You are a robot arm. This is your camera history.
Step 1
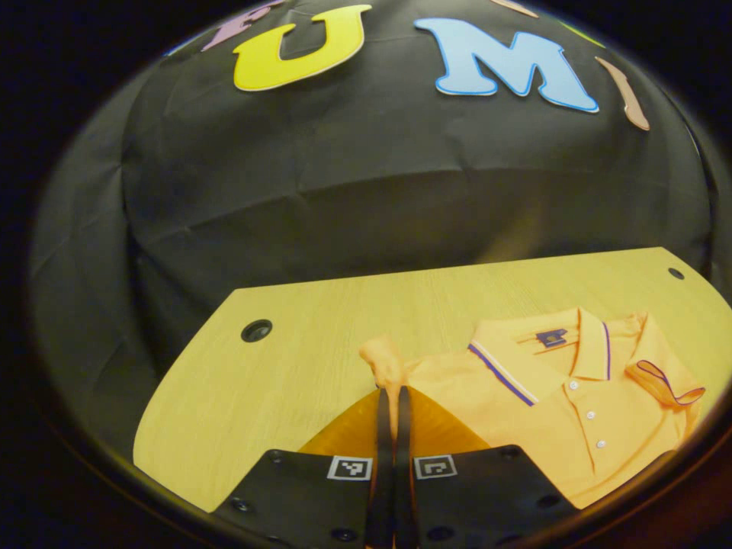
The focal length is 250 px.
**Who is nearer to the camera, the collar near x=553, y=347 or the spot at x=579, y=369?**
The spot at x=579, y=369.

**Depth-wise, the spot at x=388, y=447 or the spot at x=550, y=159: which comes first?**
The spot at x=388, y=447.

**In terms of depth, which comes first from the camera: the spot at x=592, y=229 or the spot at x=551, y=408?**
The spot at x=551, y=408.

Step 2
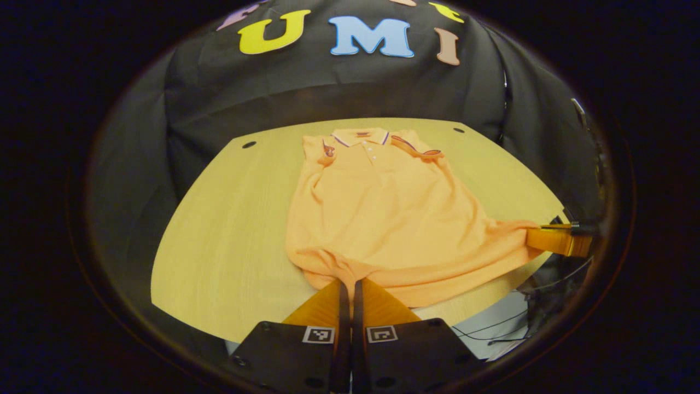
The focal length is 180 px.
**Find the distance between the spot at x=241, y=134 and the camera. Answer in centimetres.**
Approx. 70.2 centimeters.

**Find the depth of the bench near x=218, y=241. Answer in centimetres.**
Approx. 25.0 centimeters.

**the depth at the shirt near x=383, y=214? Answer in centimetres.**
Approx. 28.9 centimeters.

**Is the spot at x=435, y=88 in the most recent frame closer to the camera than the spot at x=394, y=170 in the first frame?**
No.

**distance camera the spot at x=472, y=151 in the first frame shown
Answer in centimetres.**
Approx. 36.9 centimeters.

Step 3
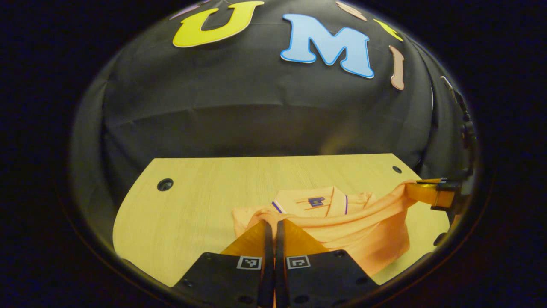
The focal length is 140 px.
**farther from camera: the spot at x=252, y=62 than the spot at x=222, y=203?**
Yes.

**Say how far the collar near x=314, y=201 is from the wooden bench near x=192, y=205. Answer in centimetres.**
Approx. 29.0 centimeters.

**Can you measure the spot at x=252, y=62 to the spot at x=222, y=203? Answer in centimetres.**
Approx. 47.7 centimeters.

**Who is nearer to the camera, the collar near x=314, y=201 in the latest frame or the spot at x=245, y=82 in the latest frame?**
The collar near x=314, y=201 in the latest frame.

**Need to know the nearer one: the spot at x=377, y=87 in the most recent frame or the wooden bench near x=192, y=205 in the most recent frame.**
The wooden bench near x=192, y=205 in the most recent frame.

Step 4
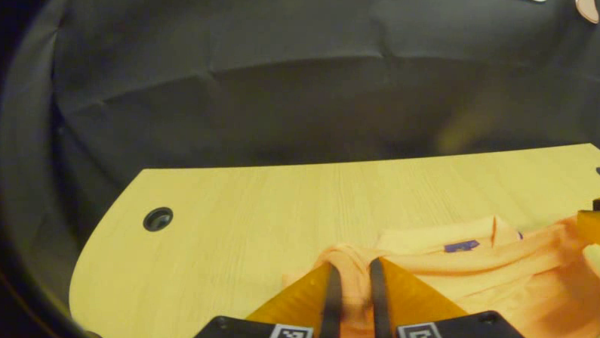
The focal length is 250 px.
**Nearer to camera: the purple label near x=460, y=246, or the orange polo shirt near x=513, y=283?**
The orange polo shirt.

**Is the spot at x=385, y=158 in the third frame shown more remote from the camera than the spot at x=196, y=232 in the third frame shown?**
Yes.

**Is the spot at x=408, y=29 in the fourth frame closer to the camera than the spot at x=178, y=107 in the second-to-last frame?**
Yes.

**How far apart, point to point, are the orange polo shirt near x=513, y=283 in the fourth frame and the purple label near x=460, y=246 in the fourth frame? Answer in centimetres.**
Approx. 8.2 centimeters.

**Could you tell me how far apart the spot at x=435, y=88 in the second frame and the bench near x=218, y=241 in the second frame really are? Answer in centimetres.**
Approx. 106.0 centimeters.

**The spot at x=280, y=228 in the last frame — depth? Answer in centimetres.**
Approx. 29.6 centimeters.

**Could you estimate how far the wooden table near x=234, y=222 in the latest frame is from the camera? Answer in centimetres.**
Approx. 31.1 centimeters.

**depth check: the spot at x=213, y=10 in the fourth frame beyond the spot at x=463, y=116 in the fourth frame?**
No.

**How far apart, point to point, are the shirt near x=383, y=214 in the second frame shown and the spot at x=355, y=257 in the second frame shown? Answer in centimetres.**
Approx. 10.0 centimeters.

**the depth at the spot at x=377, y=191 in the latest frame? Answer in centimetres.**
Approx. 33.3 centimeters.

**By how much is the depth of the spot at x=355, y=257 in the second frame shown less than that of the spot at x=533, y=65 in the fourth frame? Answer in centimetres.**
6.2 centimeters.

